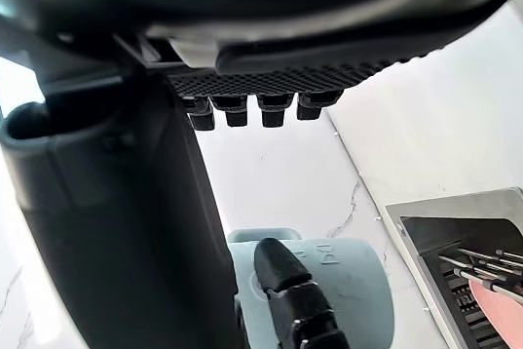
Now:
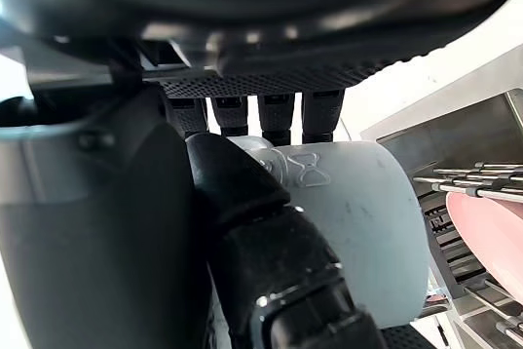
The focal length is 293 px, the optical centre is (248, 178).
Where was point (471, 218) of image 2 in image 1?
[494, 304]
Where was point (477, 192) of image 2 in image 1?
[492, 286]
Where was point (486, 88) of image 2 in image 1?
[484, 211]
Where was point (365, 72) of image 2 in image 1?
on the gripper
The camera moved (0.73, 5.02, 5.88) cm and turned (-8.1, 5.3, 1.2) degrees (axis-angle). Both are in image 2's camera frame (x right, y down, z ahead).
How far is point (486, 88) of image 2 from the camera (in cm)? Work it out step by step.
Match in image 1: (484, 211)
Lens distortion: small
Corrected for the turn = (484, 211) rotated by (8.1, -5.3, -1.2) degrees = (442, 164)
Parallax in y = 164 - 88 = 76 px
Pixels from centre = 164 - 178 = -14 px
Depth = (focal length * move down - pixels from centre * move ahead) / parallax = (293 * 5.02 - (-14) * 5.88) / 76 = (1470.86 - (-82.32)) / 76 = 1553.18 / 76 = 20.4 cm
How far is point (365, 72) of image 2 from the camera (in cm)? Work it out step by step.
Match in image 1: it moves with the camera, so can't triangulate
Depth by eye ≈ 7.5 cm
